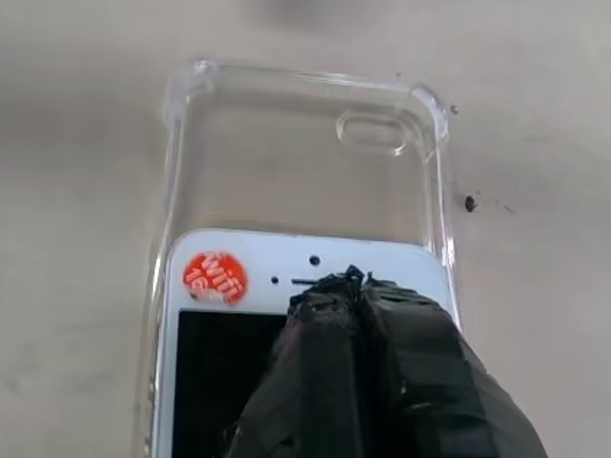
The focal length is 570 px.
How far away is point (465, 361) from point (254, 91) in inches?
2.77

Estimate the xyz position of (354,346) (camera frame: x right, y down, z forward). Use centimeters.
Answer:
(0.7, 1.6, 7.7)

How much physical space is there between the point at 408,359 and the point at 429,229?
52 millimetres

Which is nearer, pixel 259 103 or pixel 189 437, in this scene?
pixel 189 437

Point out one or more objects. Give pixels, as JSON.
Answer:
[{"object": "clear plastic phone case", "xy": [305, 158]}, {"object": "white smartphone", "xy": [231, 347]}]

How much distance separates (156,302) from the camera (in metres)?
0.10

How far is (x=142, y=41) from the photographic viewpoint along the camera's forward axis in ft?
0.37

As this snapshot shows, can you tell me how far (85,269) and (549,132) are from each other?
101 millimetres

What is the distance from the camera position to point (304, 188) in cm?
11.2

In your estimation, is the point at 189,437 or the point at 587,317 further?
the point at 587,317

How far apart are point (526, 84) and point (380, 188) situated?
45 millimetres

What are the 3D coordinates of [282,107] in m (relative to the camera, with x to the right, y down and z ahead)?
(-0.005, -0.024, 0.115)

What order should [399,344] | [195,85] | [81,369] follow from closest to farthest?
1. [399,344]
2. [81,369]
3. [195,85]

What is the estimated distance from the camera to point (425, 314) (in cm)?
8.3

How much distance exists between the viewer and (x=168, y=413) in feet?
0.28

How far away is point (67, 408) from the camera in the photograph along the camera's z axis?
8.9cm

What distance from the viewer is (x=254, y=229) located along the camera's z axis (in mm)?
108

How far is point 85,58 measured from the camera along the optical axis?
11.0 cm
